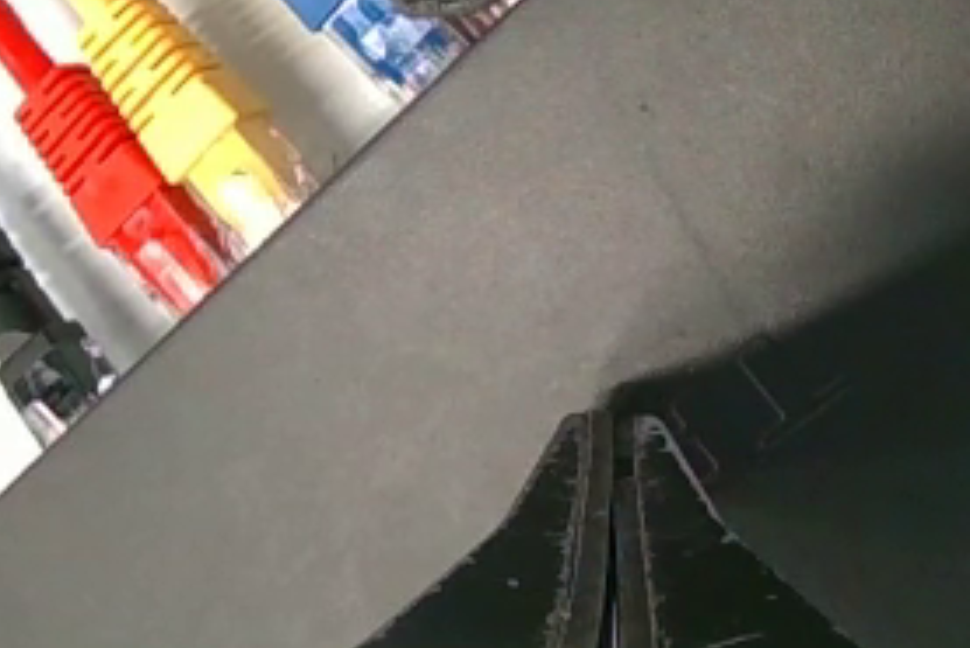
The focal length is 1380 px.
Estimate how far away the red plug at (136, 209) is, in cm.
17.4
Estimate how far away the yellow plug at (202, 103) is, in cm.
16.2
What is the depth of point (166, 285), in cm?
16.8
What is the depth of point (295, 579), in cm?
16.3
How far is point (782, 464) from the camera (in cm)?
14.7
